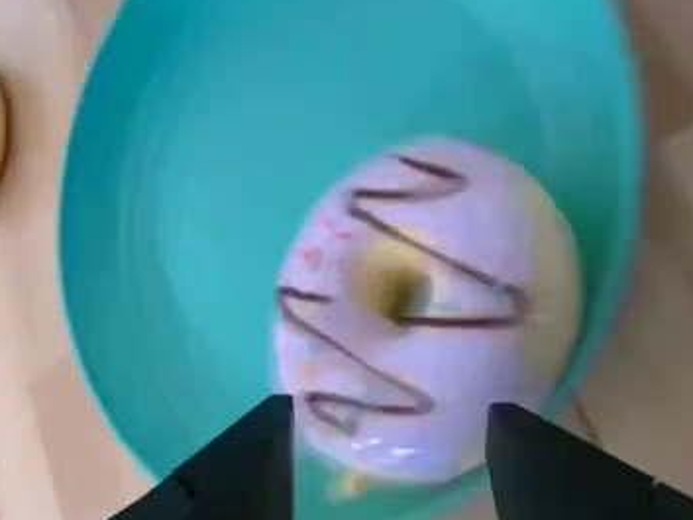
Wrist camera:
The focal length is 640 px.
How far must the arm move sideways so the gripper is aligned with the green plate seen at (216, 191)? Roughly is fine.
left by 5 cm
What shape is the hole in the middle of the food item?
Roughly round
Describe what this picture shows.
A donut with pale purple icing and dark zigzag lines sits on a teal plate on a light wooden-looking surface, with two black gripper fingers at the bottom edge.
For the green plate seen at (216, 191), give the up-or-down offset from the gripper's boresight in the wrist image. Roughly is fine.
up by 2 cm
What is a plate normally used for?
Holding or serving food
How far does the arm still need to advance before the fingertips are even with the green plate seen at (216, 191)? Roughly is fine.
13 cm
